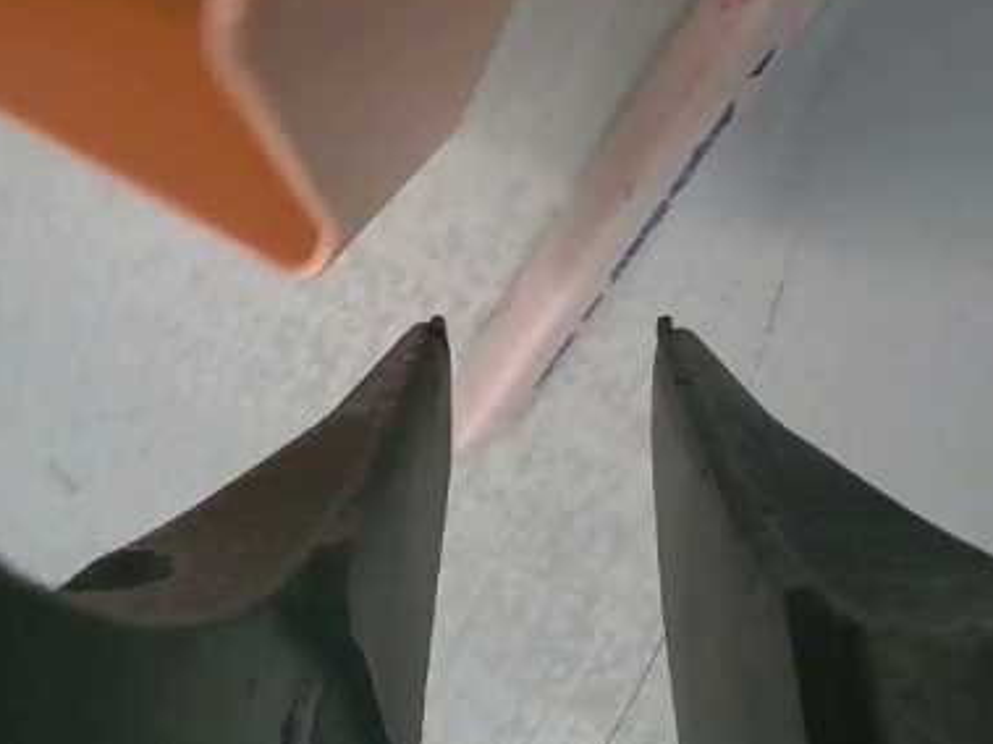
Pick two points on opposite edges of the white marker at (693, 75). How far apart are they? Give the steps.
Actual span ~ 1.3 cm
Endpoints: (663, 54), (740, 108)
Apparent span = sqrt((740 - 663)**2 + (108 - 54)**2) = 94 px
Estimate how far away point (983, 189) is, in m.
0.151
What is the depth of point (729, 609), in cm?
8.2
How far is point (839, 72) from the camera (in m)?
0.149
